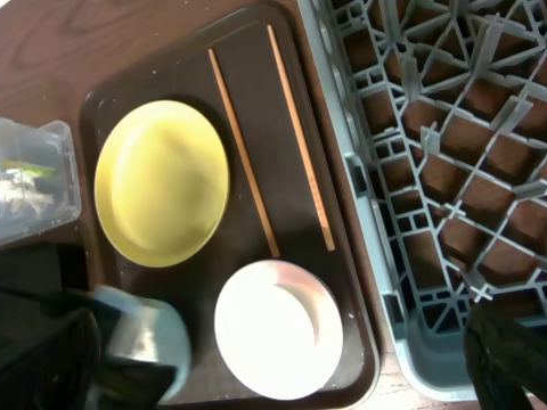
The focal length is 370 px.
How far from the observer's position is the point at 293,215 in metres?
0.364

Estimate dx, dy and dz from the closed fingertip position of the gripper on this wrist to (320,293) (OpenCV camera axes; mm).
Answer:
(38, 37, 204)

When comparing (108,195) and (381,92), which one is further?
(108,195)

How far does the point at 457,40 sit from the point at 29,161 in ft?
1.563

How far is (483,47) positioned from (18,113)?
1.956 ft

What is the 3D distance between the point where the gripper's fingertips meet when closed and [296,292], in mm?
206

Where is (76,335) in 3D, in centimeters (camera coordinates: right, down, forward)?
(-4.6, 3.0, 8.6)

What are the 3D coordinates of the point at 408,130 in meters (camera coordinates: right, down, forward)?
(0.117, -0.065, 0.320)

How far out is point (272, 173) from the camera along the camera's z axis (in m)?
0.375

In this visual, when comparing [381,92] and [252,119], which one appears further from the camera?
[252,119]

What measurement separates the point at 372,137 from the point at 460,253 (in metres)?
0.122

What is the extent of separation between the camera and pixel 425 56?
313 millimetres

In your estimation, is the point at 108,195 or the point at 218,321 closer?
the point at 218,321

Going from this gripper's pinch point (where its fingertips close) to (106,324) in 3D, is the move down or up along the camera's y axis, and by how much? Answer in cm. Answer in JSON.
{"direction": "down", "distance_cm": 4.7}

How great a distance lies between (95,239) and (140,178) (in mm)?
107

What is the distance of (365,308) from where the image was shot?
0.333 metres

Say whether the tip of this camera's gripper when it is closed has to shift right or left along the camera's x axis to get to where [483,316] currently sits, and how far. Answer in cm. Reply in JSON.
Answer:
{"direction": "right", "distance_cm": 5.0}

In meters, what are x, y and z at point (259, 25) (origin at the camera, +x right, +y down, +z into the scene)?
(-0.015, -0.189, 0.386)

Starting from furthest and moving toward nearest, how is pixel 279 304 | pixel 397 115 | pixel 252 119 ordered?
pixel 252 119 → pixel 397 115 → pixel 279 304

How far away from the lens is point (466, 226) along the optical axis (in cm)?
30.1

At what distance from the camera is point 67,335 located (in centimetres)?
8.2

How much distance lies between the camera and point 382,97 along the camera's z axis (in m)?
0.327

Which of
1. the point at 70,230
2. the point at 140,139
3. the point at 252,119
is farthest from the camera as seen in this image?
the point at 70,230

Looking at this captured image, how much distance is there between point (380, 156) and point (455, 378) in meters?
0.180

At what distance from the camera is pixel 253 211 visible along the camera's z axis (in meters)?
0.382

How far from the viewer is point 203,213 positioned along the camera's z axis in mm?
401

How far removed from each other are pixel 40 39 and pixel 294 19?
1.291 feet
